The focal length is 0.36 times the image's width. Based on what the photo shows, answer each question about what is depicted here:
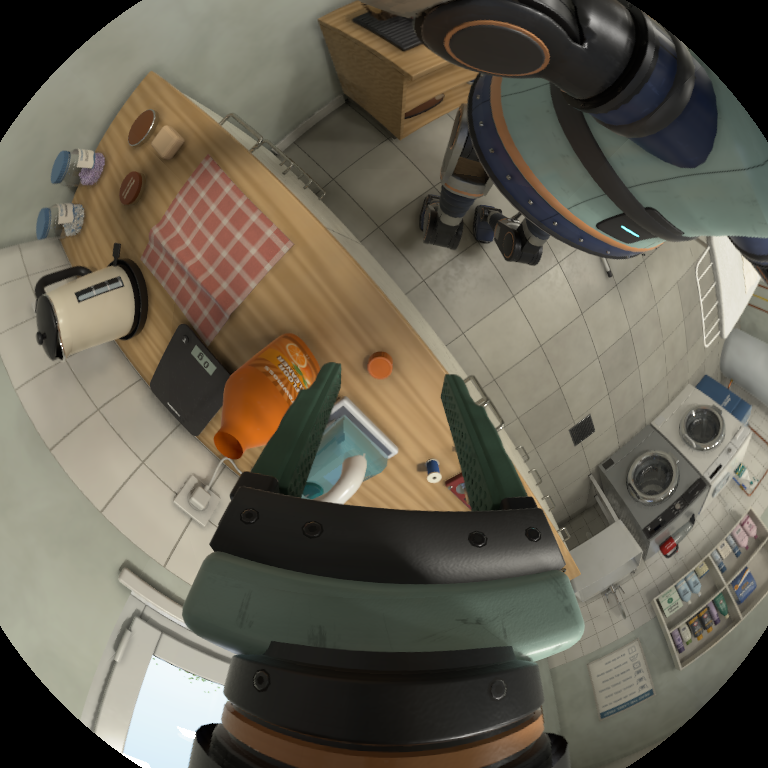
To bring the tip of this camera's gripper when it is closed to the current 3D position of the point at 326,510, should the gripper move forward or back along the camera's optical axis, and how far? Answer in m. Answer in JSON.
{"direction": "back", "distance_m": 0.111}

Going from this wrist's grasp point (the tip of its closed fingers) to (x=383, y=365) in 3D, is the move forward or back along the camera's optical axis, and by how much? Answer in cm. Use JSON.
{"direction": "forward", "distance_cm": 24.9}

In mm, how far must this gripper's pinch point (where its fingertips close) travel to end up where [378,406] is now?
311

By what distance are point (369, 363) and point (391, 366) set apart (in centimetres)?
3.4

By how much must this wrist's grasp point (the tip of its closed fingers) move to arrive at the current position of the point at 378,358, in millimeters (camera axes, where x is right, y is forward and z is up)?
(-13, 244, 36)

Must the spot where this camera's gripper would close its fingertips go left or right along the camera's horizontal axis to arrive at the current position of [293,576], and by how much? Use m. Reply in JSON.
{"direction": "left", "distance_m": 0.022}

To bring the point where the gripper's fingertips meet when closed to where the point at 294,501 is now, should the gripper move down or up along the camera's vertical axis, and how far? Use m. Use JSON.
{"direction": "down", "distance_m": 0.030}

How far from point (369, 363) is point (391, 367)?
0.034 m

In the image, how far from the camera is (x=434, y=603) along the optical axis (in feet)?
0.125

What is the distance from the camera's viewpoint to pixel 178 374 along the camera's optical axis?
44.2 cm

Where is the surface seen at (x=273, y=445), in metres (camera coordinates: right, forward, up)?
(-0.039, 0.090, -0.022)

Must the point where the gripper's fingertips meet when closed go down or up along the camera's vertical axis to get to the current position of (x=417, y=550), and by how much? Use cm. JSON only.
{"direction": "down", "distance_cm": 3.7}

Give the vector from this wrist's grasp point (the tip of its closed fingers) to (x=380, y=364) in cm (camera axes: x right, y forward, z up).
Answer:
(-1.0, 24.8, 2.8)

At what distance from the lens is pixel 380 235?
1129 mm

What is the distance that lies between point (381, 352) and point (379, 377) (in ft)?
0.129

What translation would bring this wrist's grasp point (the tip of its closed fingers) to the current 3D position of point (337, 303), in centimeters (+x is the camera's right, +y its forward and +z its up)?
(-7.6, 23.2, 12.0)

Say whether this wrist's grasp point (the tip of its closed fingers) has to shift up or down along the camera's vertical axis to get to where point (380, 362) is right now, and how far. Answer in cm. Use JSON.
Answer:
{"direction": "up", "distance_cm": 3.1}

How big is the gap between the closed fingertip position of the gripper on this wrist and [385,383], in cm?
28.8

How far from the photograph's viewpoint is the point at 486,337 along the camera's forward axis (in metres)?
1.322

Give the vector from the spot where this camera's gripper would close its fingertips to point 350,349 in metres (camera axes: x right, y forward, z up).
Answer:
(-0.059, 0.264, 0.053)
